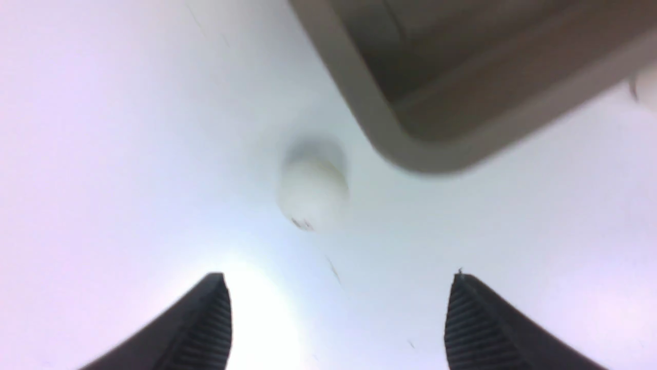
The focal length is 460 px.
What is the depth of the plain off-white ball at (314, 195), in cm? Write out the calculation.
Real size ≈ 4.3 cm
Edge pixels: (277, 195), (349, 195)
Size in the image = 349 − 277 = 72 px
Distance = focal length × real size / size in the image = 460 × 4.3 / 72 = 27.5 cm
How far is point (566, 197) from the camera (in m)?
0.300
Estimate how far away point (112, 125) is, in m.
0.263
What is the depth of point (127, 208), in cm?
26.4
